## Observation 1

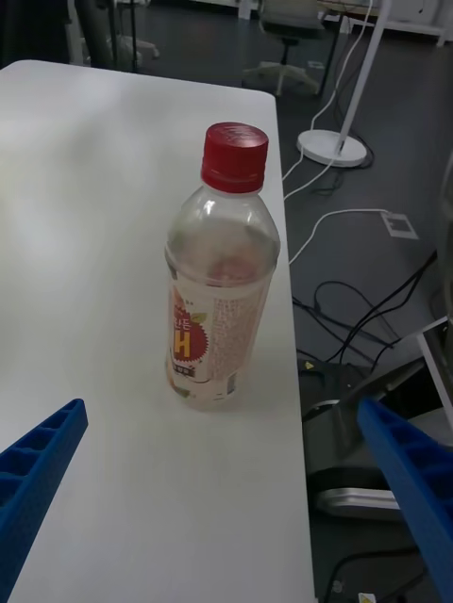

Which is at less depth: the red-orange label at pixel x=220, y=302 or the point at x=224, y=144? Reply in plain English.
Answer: That's the point at x=224, y=144.
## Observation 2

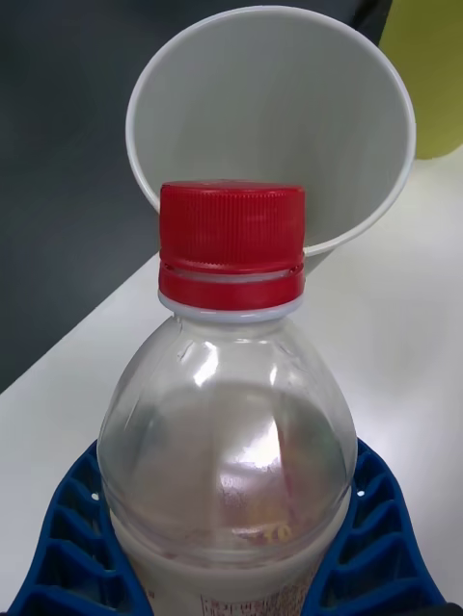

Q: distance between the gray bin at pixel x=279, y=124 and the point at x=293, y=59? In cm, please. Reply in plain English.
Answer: Roughly 7 cm in a straight line.
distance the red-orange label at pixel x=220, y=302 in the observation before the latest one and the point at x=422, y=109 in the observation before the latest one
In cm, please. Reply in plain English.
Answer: ~380 cm
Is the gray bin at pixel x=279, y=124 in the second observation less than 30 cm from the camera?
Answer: Nope.
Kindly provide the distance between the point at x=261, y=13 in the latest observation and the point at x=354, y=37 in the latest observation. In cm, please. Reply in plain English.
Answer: My estimate is 7 cm.
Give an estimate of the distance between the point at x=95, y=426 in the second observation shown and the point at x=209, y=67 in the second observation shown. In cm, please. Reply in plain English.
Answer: I get 39 cm.
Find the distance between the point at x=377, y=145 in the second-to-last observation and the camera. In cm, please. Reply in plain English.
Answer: Its depth is about 258 cm.
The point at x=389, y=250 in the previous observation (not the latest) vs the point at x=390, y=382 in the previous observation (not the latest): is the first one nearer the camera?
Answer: Nope.
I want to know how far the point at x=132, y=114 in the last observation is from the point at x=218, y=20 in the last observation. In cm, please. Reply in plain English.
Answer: About 10 cm, straight-line.
